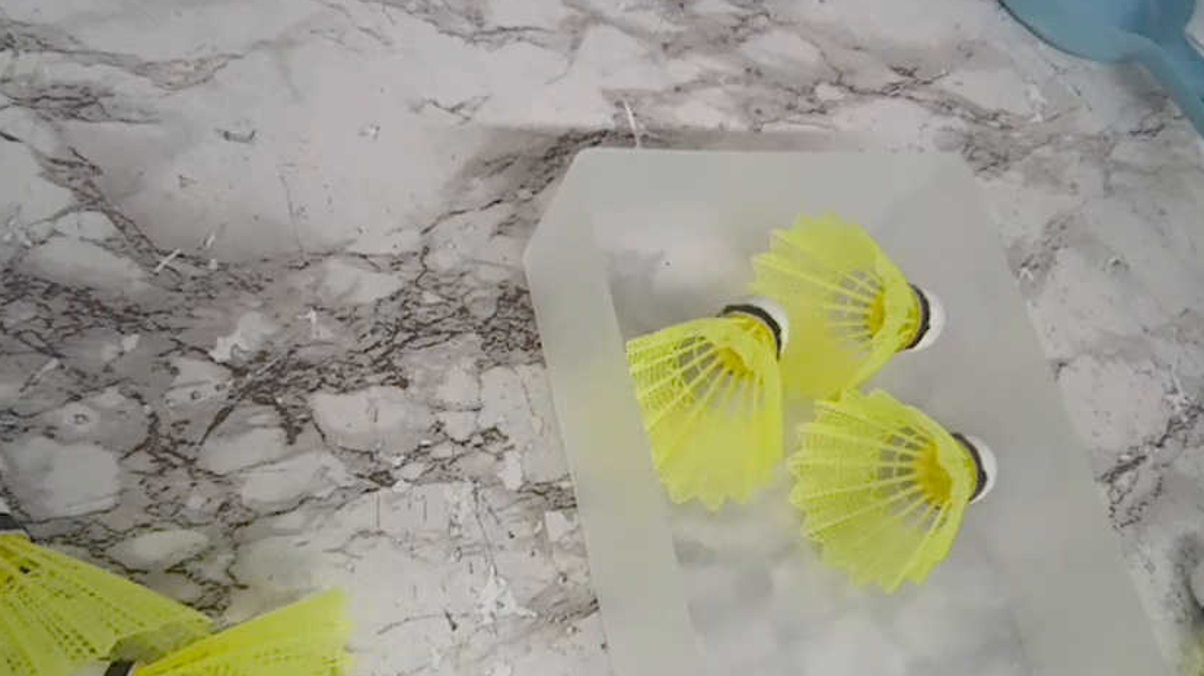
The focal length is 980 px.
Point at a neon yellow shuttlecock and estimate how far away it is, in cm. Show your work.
Pixel: (892, 475)
Opposite edges: (827, 562), (925, 415)
Span in pixels = √((925 - 827)² + (562 - 415)²) = 177 px
Actual span ≈ 5.8 cm
Depth = focal length · actual span / span in pixels = 980 · 5.8 / 177 = 32.1 cm
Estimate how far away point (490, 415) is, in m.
0.338
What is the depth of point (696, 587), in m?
0.339
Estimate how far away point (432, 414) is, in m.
0.331
